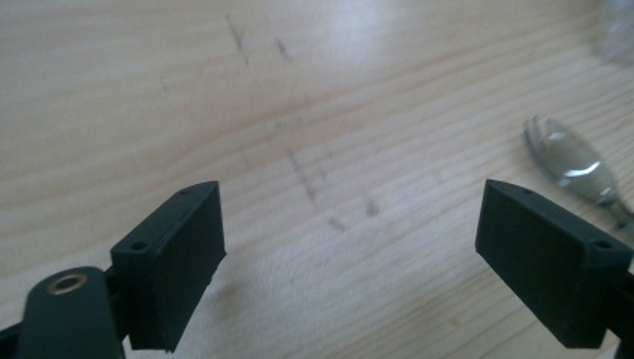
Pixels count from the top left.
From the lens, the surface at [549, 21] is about 210 mm away.
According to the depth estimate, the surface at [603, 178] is 151 mm from the camera.
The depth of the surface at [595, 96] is 178 mm.
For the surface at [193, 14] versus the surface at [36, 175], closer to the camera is the surface at [36, 175].
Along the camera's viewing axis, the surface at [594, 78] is 185 mm out.
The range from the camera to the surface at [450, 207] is 137 mm.
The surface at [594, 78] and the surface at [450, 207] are 133 mm apart.
